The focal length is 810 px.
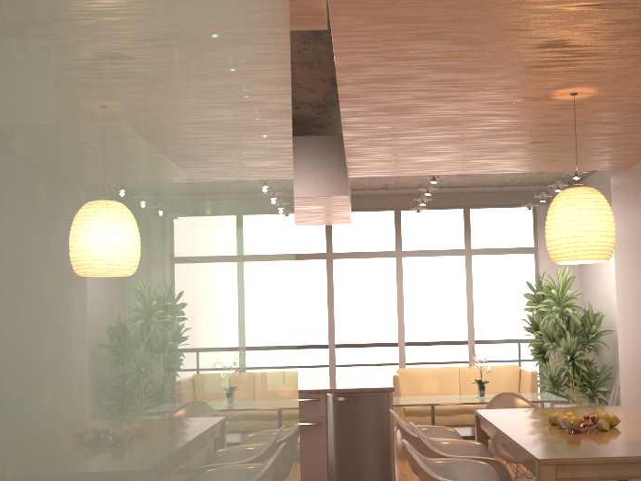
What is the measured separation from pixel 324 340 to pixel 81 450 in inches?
456

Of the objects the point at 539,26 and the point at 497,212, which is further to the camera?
the point at 497,212

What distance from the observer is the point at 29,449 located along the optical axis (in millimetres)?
276

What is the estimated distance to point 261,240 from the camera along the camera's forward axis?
0.93 m

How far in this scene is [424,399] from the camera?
29.6ft

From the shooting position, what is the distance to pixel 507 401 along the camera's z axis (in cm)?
622

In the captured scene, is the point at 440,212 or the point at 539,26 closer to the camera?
the point at 539,26

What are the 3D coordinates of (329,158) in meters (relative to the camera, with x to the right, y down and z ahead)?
(0.09, -0.76, 7.61)

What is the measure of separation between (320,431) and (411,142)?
2.47m

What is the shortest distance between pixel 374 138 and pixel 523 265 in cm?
640

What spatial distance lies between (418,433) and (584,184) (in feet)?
25.9

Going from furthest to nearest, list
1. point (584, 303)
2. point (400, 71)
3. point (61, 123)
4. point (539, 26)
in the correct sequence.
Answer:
point (584, 303) > point (400, 71) > point (539, 26) > point (61, 123)

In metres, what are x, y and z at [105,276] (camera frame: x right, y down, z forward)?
(-0.09, 0.02, 0.36)

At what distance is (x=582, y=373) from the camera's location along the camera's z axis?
10045 millimetres

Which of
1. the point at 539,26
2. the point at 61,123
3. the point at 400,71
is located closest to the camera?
the point at 61,123

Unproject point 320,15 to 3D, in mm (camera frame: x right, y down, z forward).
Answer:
(3, -867, 3179)

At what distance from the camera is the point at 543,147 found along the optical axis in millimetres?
6431

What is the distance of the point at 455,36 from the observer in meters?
3.92

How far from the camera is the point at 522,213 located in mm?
11851

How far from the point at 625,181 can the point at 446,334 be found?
4.80m

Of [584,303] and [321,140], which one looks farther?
[584,303]

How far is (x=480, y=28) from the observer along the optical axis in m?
3.83

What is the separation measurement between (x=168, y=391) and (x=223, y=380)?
18 centimetres
